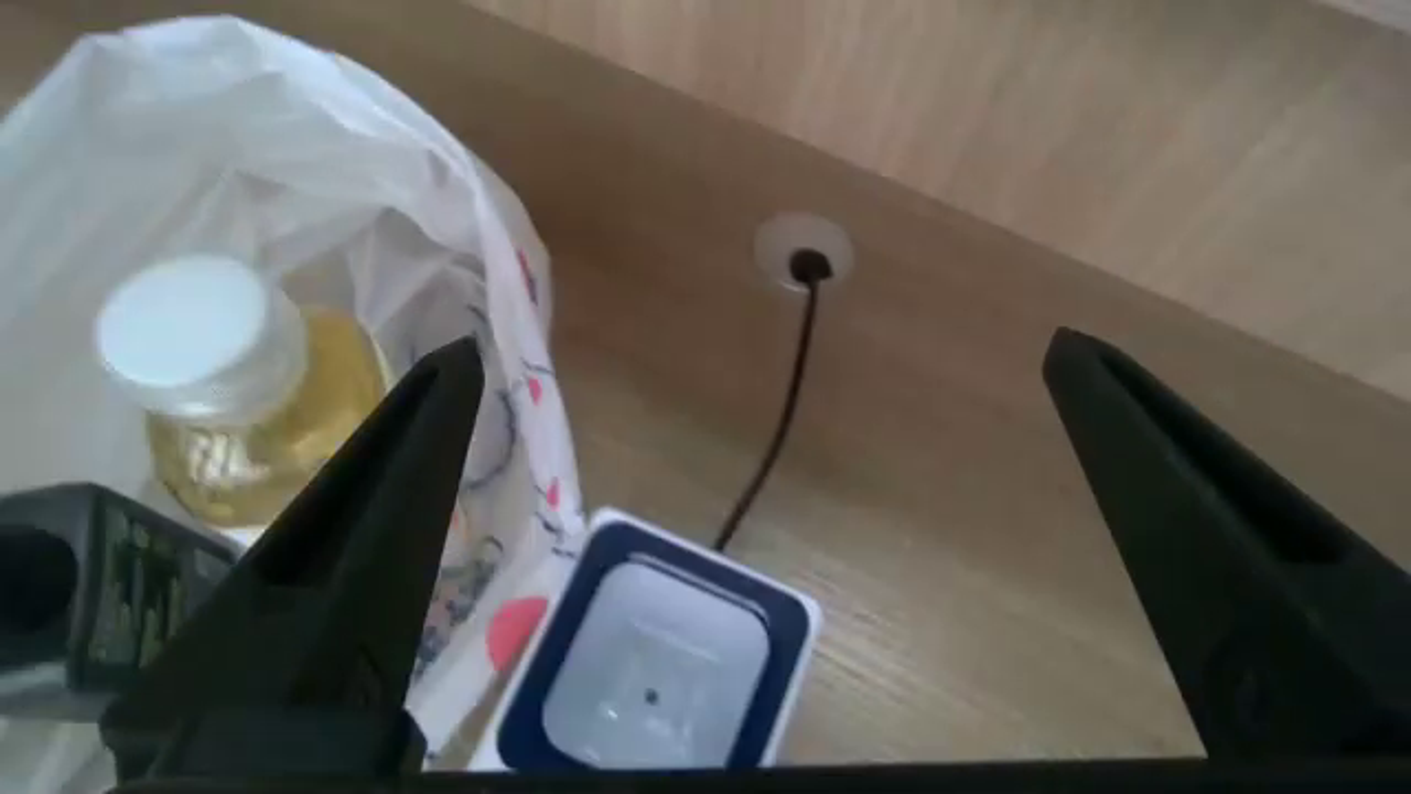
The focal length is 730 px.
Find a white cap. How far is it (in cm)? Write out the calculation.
Position in the image: (203, 342)
Edge pixels: (201, 254), (201, 422)
Size in pixels = 422 - 254 = 168 px
Physical size: about 4.0 cm
Distance = focal length * physical size / size in pixels = 730 * 4.0 / 168 = 17.4 cm
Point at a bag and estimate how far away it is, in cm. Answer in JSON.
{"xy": [208, 140], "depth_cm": 30.6}
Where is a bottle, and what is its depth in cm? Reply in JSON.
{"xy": [252, 376], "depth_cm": 16.9}
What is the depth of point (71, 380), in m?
0.277
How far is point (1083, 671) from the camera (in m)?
0.318
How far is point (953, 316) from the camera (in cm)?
41.8
